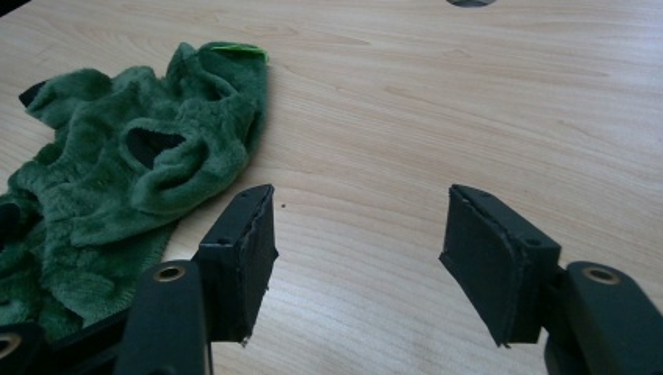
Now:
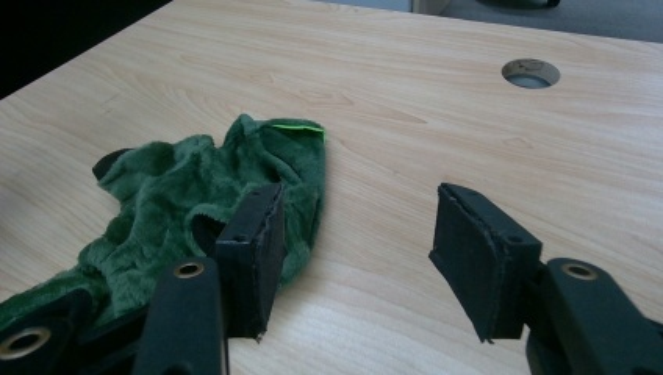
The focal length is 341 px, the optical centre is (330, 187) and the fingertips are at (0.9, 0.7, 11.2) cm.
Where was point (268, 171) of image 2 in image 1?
[210, 93]
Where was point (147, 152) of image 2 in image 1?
[79, 77]
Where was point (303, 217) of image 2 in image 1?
[239, 121]
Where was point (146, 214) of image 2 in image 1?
[78, 133]
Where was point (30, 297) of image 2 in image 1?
out of view
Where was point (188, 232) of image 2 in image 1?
[123, 145]
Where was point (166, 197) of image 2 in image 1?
[101, 119]
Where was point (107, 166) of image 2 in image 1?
[34, 91]
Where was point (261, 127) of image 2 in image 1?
[200, 50]
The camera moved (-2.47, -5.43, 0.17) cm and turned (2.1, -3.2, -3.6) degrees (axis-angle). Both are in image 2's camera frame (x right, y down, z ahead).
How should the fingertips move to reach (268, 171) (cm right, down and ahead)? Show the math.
Same point in image 1: (210, 93)
Lens distortion: small
Corrected for the turn = (210, 93) rotated by (-2.1, 3.2, 3.6) degrees = (238, 101)
Disparity in y = 101 - 171 = -70 px
Pixels from centre = 101 - 187 = -86 px
Depth = (focal length * move down - pixels from centre * move ahead) / disparity = (341 * (-5.43) - (-86) * 0.17) / (-70) = (-1851.63 - (-14.62)) / (-70) = -1837.01 / (-70) = 26.2 cm
Right of the camera = (x - centre x) * depth / focal length = (268 - 330) * 26.2 / 341 = -4.8 cm
Down from the camera = (y - centre y) * depth / focal length = (171 - 187) * 26.2 / 341 = -1.2 cm
From the fingertips = (right, down, depth) - fingertips = (-4.8, -1.2, 26.2) - (0.9, 0.7, 11.2) = (-5.7, -1.9, 15.0) cm
Is that point where the fingertips would close? no
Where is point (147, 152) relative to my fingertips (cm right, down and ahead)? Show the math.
Same point in image 1: (79, 77)
Lens distortion: small
Corrected for the turn = (79, 77) rotated by (-2.1, 3.2, 3.6) degrees = (116, 80)
Disparity in y = 80 - 152 = -72 px
Pixels from centre = 80 - 187 = -107 px
Depth = (focal length * move down - pixels from centre * move ahead) / disparity = (341 * (-5.43) - (-107) * 0.17) / (-72) = (-1851.63 - (-18.19)) / (-72) = -1833.44 / (-72) = 25.5 cm
Right of the camera = (x - centre x) * depth / focal length = (147 - 330) * 25.5 / 341 = -13.7 cm
Down from the camera = (y - centre y) * depth / focal length = (152 - 187) * 25.5 / 341 = -2.6 cm
From the fingertips = (right, down, depth) - fingertips = (-13.7, -2.6, 25.5) - (0.9, 0.7, 11.2) = (-14.6, -3.3, 14.3) cm
Is that point where the fingertips would close? no
